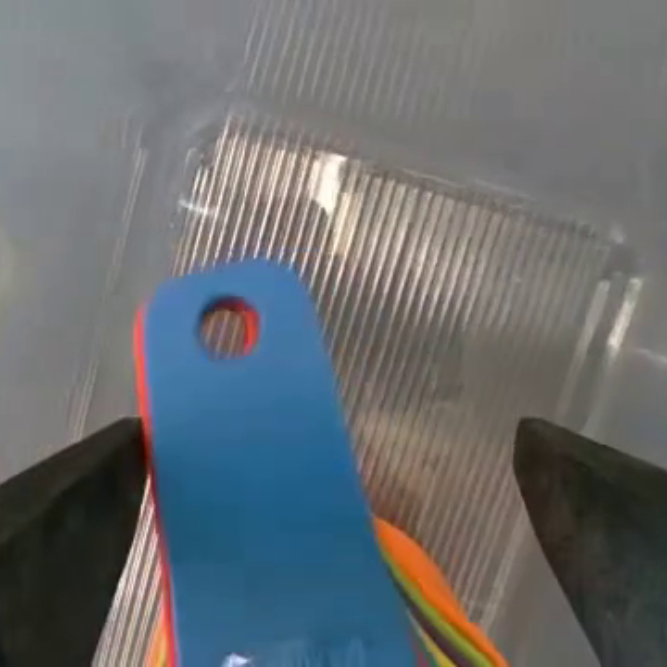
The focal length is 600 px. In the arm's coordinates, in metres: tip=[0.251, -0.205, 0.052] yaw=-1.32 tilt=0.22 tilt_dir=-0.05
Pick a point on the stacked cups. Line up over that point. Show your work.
Stacked cups: at (258, 462)
Where the gripper would land: (334, 443)
Gap right in the picture ≈ -0.014 m
Gap up in the picture ≈ 0.002 m
Picture right, in the arm's axes = (cos(yaw), sin(yaw)) = (cos(-1.32), sin(-1.32)) = (0.248, -0.969)
Picture up, in the arm's axes = (-sin(yaw), cos(yaw)) = (0.969, 0.248)
Move = gap right × picture right + gap up × picture up = -0.014 × (0.248, -0.969) + 0.002 × (0.969, 0.248) = (-0.002, 0.014) m
Goal = tip + move = (0.251, -0.205) + (-0.002, 0.014) = (0.249, -0.191) m
Length of the move = √((-0.002)² + 0.014²) = 0.014 m
Lined up before the move (within 0.02 m)? 0.014 < 0.02, so yes
